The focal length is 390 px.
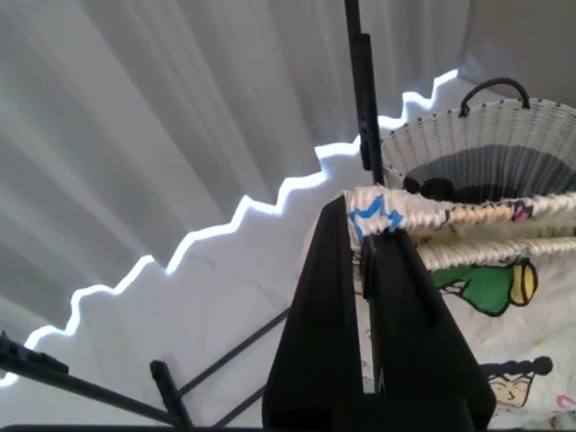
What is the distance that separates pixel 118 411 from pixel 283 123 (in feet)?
3.11

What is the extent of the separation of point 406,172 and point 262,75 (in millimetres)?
471

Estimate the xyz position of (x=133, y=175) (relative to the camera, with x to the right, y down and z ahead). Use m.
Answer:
(-0.409, -0.108, 1.085)

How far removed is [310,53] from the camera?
1126 millimetres

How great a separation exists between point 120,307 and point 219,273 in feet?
1.09

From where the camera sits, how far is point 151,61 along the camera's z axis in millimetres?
928

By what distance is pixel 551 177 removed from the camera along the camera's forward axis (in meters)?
0.92

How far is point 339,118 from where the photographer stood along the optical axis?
1.36m

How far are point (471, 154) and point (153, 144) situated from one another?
82.4 centimetres

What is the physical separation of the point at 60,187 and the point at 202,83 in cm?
43.2

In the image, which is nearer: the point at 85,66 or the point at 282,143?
the point at 85,66

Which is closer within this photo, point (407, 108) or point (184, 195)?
point (184, 195)

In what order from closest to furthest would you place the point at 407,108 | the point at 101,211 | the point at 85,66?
the point at 85,66 → the point at 101,211 → the point at 407,108

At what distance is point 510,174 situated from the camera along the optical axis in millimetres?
1003

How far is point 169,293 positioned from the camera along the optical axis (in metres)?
1.30

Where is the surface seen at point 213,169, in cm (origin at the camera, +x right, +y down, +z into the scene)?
(-22.4, -14.0, 121.2)

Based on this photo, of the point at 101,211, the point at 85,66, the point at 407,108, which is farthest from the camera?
the point at 407,108

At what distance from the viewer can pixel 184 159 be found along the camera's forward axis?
112.1cm

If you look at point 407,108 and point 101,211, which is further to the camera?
point 407,108

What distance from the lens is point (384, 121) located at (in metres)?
1.52

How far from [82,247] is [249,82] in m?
0.66

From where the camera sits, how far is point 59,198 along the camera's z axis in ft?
3.36

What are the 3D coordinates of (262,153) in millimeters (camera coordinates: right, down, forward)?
(-80, -202, 1266)
